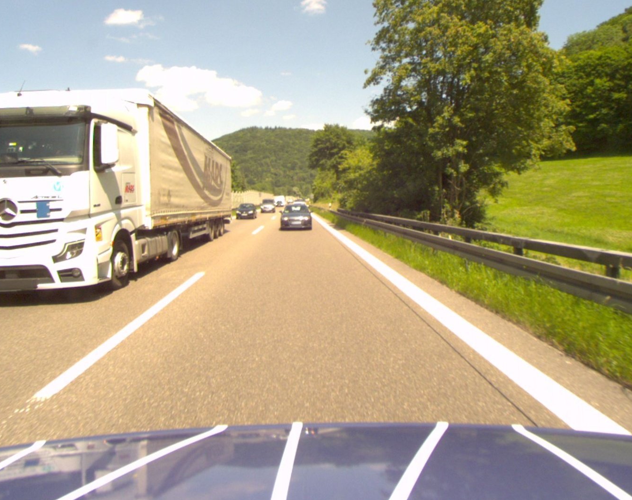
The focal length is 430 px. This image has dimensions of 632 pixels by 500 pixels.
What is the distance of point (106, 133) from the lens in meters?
7.18

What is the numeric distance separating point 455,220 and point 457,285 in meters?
11.9

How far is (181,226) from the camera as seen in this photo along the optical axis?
11989 millimetres

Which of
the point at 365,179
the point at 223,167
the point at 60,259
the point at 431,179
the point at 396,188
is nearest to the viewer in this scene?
the point at 60,259

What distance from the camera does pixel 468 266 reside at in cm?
794

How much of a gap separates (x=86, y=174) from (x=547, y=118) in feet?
57.6

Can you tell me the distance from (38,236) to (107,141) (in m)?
1.84

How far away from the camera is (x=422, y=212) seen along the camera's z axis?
2074 cm

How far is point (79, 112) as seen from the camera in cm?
667

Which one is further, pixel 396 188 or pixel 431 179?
pixel 396 188

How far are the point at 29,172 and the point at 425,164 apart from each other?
15.2m

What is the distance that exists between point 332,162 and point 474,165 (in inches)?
2358

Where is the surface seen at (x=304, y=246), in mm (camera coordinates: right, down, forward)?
(-460, -150, 15461)

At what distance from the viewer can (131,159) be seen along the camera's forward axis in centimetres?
831

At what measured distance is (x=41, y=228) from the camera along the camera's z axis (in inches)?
252

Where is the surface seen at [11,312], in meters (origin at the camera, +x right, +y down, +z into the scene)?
(-5.00, 1.00, 6.93)

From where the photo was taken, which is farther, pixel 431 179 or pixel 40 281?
pixel 431 179

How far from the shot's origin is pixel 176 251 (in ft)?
38.8

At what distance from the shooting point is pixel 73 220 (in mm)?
6466

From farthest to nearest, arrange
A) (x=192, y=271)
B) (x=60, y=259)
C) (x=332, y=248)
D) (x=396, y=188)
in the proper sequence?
(x=396, y=188) → (x=332, y=248) → (x=192, y=271) → (x=60, y=259)

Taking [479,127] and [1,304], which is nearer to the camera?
[1,304]

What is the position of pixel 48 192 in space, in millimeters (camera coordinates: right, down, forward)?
(-4157, -894, 6403)

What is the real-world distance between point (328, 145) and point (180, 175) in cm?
6896
